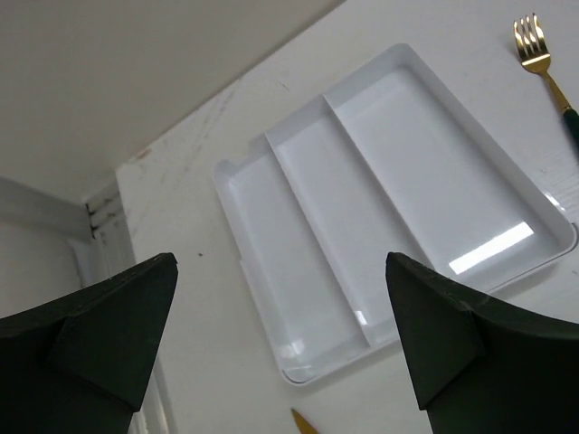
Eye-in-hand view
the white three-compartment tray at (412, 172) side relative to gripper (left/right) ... right
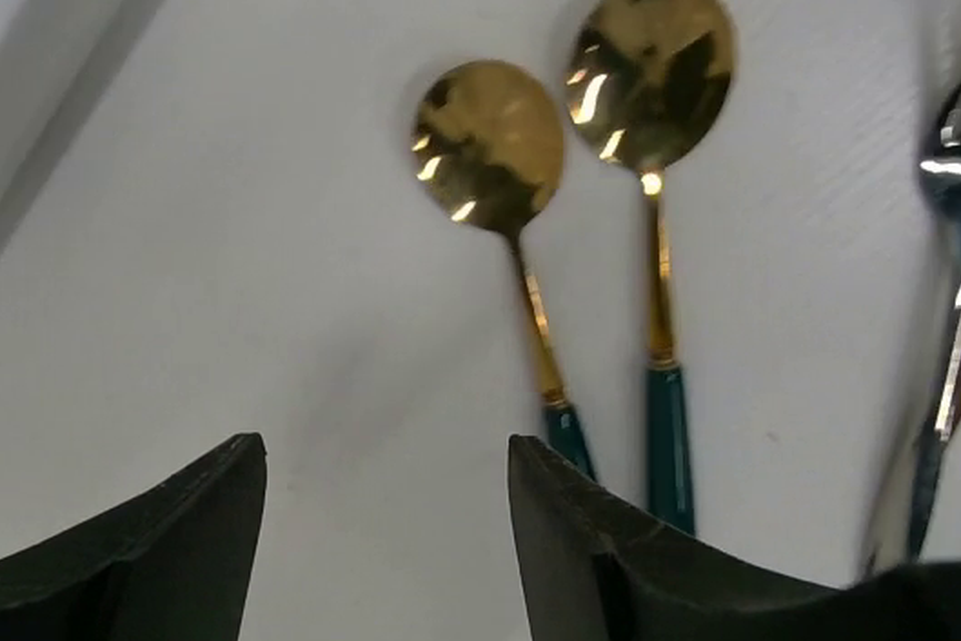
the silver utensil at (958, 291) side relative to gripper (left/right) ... right
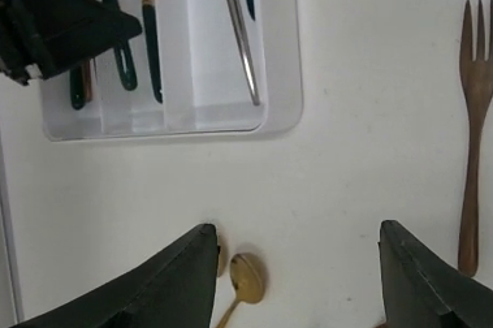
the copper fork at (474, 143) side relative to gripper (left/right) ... right
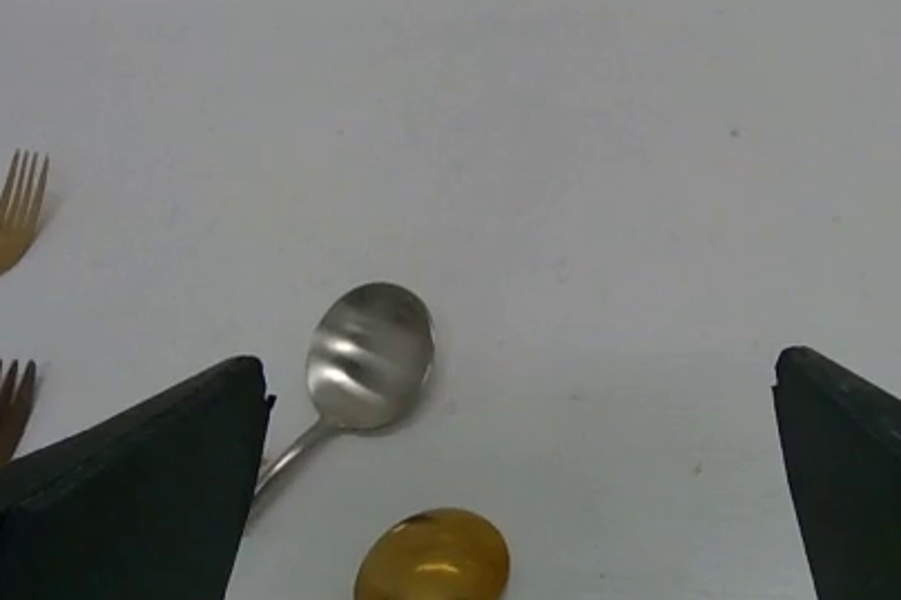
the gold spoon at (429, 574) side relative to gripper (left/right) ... left
